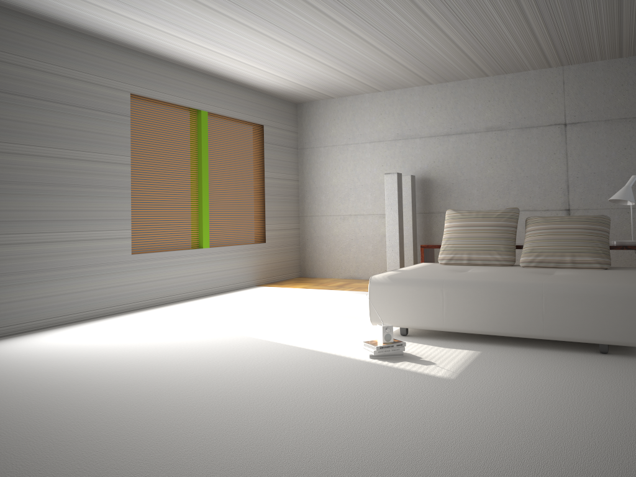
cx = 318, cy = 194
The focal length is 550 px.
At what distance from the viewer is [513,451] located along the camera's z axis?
7.94 feet

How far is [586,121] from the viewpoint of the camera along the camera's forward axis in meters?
7.68

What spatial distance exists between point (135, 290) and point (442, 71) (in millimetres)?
5150

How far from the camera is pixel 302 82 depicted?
8487 mm

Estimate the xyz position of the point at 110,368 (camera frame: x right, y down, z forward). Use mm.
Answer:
(-1495, 1252, 3951)

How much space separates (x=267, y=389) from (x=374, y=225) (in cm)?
599

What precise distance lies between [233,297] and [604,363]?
15.7 feet

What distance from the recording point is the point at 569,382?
338 centimetres

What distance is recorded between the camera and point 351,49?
685 centimetres

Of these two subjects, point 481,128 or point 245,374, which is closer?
point 245,374

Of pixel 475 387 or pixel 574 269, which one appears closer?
pixel 475 387

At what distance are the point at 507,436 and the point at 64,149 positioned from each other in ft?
16.6

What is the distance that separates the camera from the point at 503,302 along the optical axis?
14.2ft

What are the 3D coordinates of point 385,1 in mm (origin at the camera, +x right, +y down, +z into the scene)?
(656, -1880, 5348)

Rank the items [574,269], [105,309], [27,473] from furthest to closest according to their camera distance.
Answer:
1. [105,309]
2. [574,269]
3. [27,473]

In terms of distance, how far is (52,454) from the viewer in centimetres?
249

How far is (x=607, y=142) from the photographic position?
7.55m

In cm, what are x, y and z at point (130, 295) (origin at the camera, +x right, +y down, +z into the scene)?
(-221, 119, 647)

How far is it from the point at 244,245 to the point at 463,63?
416 cm

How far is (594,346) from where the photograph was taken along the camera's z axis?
4296mm

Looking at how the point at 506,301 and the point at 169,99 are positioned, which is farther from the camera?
the point at 169,99

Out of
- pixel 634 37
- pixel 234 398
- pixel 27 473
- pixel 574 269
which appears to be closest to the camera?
pixel 27 473

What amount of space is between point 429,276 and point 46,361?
10.4 ft
